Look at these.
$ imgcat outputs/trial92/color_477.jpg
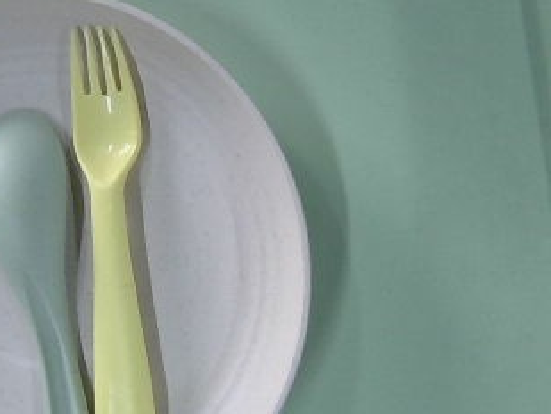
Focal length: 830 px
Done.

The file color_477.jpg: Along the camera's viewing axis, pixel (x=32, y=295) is 297 millimetres out.
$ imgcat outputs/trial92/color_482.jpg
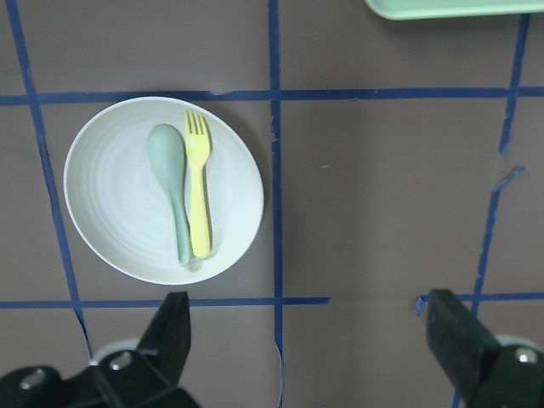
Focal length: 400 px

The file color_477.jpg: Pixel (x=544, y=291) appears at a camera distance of 294 millimetres.
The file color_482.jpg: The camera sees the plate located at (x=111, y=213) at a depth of 428 millimetres.
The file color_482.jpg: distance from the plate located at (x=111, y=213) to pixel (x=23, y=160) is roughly 103 millimetres
